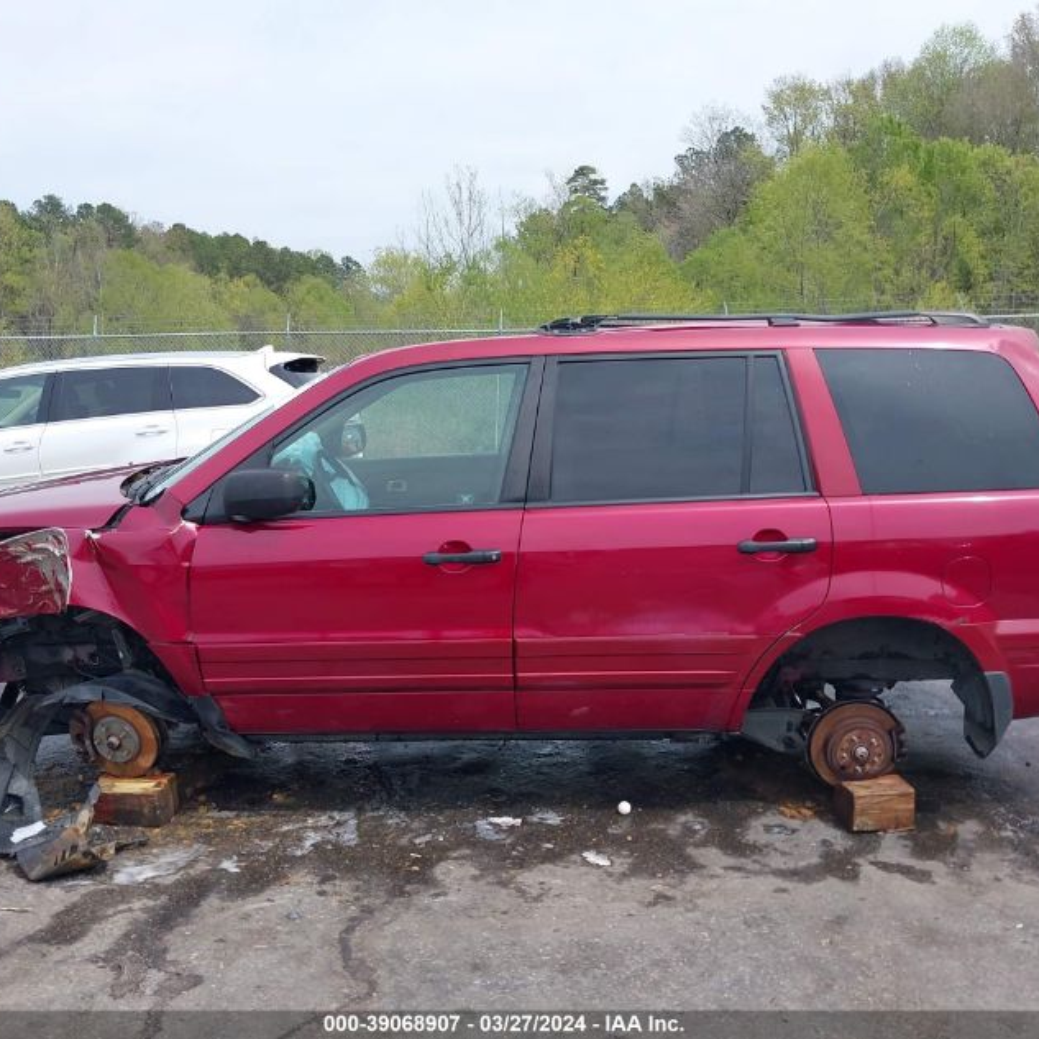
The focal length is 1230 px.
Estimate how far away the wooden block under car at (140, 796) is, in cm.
461.3
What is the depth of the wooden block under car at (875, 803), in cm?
446.1
